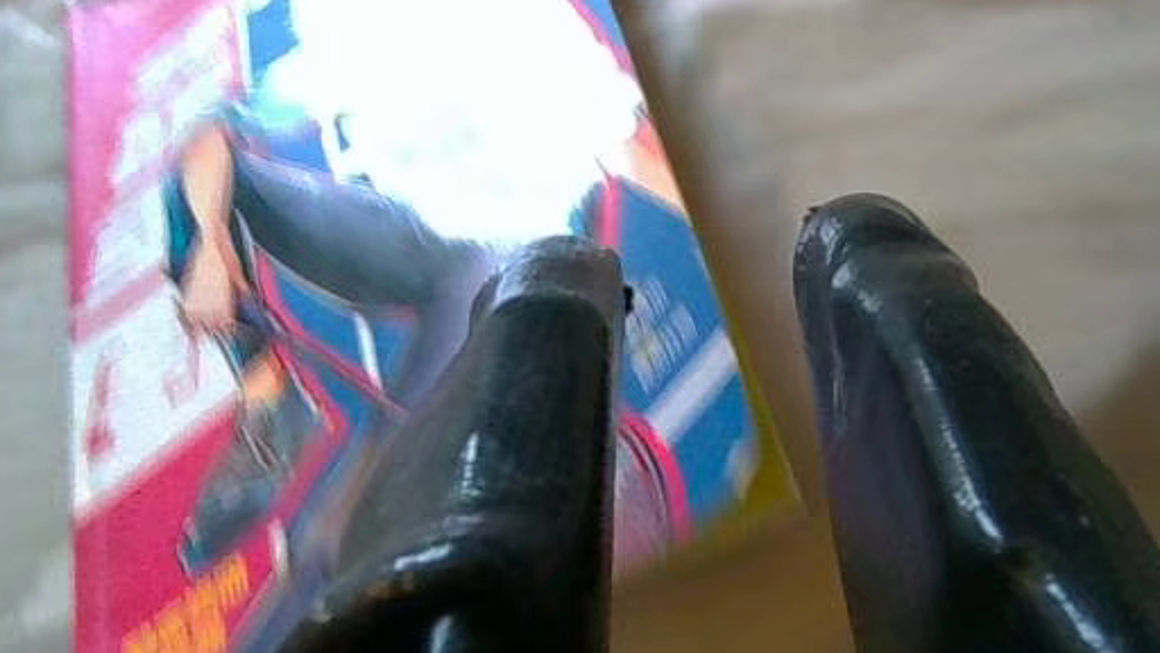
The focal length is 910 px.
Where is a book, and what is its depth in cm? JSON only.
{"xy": [377, 94], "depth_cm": 21.1}
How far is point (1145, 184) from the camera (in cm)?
16.1
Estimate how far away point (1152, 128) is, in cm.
16.4
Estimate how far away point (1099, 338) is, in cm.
15.7
